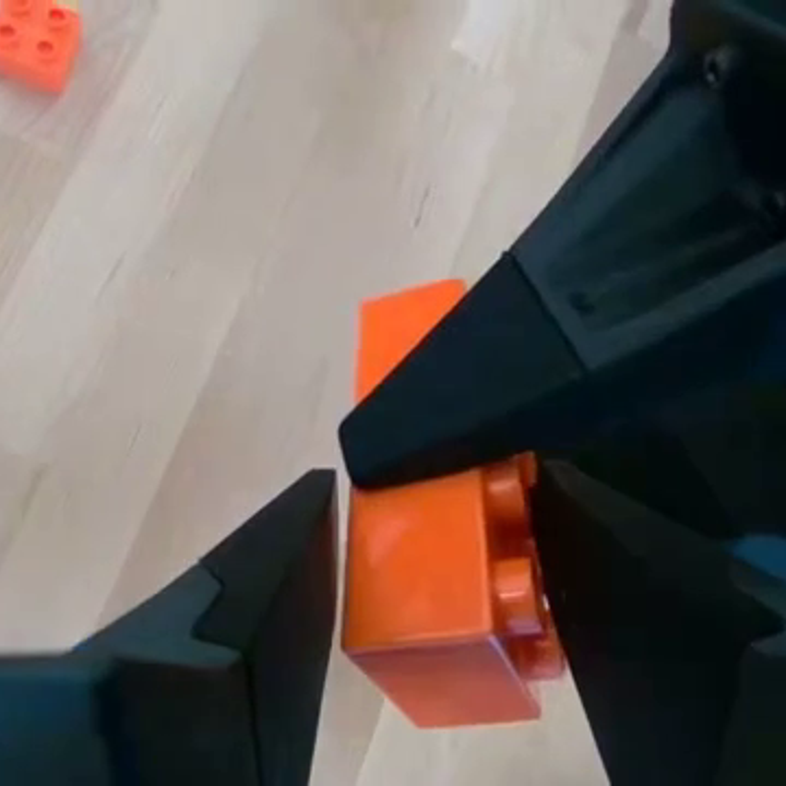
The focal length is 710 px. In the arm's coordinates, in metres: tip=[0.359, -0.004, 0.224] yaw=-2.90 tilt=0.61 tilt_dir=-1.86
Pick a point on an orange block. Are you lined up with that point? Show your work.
Orange block: pixel (420, 579)
Where the gripper would land if it went straight down: (430, 512)
Error right in the image ≈ -0.008 m
Error up in the image ≈ -0.008 m
Image right, in the arm's axes = (cos(yaw), sin(yaw)) = (cos(-2.90), sin(-2.90)) = (-0.971, -0.239)
Image up, in the arm's axes = (-sin(yaw), cos(yaw)) = (0.239, -0.971)
Move = error right × image right + error up × image up = -0.008 × (-0.971, -0.239) + (-0.008) × (0.239, -0.971) = (0.006, 0.010) m
Target = tip + move = (0.359, -0.004) + (0.006, 0.010) = (0.365, 0.006) m
Length of the move = √(0.006² + 0.010²) = 0.012 m
Lined up (within 0.02 m)? 0.012 < 0.02, so yes
